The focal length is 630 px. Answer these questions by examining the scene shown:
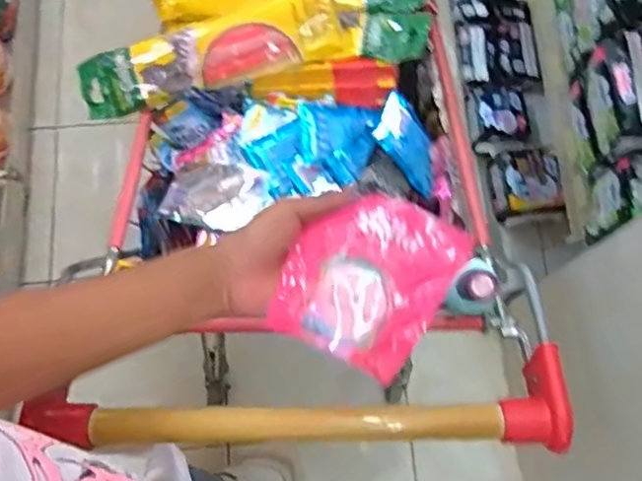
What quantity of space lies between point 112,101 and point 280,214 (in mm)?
314

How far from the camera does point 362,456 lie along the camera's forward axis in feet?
4.508

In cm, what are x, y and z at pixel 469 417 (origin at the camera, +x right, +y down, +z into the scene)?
(11.7, 13.9, 49.5)

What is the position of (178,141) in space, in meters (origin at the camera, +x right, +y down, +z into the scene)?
(-0.163, -0.114, 0.723)

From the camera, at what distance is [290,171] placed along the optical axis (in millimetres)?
653

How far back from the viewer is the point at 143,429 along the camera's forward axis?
48.7 cm

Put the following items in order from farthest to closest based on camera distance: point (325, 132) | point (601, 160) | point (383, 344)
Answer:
point (601, 160) → point (325, 132) → point (383, 344)

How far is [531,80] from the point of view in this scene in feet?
4.543

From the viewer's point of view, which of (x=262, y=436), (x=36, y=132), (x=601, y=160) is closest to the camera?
(x=262, y=436)

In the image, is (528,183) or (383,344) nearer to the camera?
(383,344)

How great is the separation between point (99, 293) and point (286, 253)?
0.448ft

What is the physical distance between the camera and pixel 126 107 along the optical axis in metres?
0.691

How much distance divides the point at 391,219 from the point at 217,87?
309 mm

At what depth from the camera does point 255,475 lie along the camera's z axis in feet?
4.210

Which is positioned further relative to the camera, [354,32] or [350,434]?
[354,32]

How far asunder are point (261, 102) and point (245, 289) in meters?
0.311

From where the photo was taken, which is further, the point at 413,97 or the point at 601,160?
the point at 601,160

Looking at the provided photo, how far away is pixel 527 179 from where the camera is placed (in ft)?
4.326

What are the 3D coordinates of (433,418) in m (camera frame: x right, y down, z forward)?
(0.089, 0.140, 0.496)

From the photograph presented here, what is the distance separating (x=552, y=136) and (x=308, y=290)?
1015mm

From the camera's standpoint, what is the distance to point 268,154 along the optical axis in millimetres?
653

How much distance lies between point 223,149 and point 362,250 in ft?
0.896

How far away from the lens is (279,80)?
0.695m
